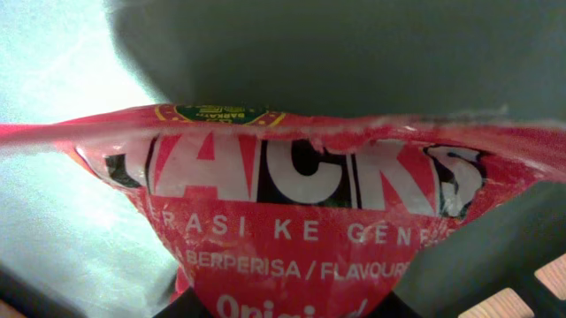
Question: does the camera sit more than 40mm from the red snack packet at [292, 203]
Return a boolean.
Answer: true

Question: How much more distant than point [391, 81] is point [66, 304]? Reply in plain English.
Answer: The offset in depth of point [66, 304] relative to point [391, 81] is 30mm.

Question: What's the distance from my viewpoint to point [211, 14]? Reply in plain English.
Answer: Point [211, 14] has a depth from the camera of 71mm.

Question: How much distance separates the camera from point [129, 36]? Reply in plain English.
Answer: From the lens, point [129, 36] is about 71mm away.

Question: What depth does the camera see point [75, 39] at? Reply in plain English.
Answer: Seen from the camera, point [75, 39] lies at a depth of 69mm.

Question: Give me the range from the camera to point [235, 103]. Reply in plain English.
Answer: The depth at point [235, 103] is 84mm.

